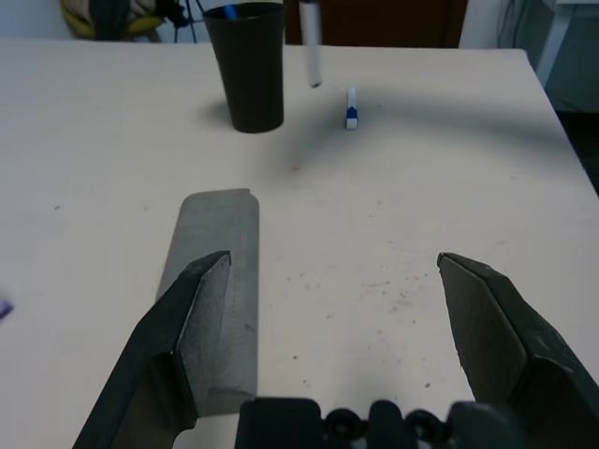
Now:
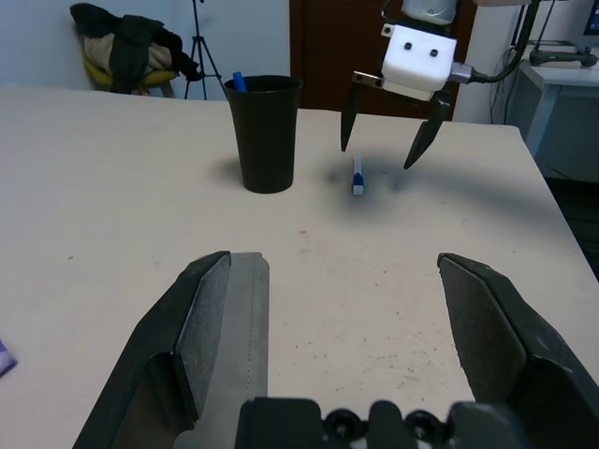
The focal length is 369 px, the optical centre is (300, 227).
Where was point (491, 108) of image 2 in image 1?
[500, 36]
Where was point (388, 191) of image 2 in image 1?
[384, 125]
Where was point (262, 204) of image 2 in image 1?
[252, 144]
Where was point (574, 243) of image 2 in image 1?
[578, 165]
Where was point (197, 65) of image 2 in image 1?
[183, 8]
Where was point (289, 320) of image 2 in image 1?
[281, 255]
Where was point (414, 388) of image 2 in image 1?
[406, 313]
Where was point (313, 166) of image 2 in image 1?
[305, 102]
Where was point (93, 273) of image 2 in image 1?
[82, 221]
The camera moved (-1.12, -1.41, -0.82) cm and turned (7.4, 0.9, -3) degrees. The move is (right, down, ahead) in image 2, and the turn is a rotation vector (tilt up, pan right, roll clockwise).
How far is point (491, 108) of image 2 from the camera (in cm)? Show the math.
In image 1: (500, 36)
Lens distortion: small
Corrected for the turn = (500, 36) rotated by (-7.4, -0.9, 3) degrees = (490, 104)
Shift in y = 104 - 108 = -4 px, too small to triangulate
Depth ≈ 177.6 cm
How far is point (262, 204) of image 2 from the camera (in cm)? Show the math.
In image 1: (252, 144)
Lens distortion: small
Corrected for the turn = (252, 144) rotated by (-7.4, -0.9, 3) degrees = (250, 190)
Shift in y = 190 - 204 = -14 px
Pixels from centre = 190 - 227 = -37 px
Depth = (focal length · move down - pixels from centre · move ahead) / shift = (369 · (-1.41) - (-37) · (-0.82)) / (-14) = (-520.29 - 30.34) / (-14) = -550.63 / (-14) = 39.3 cm
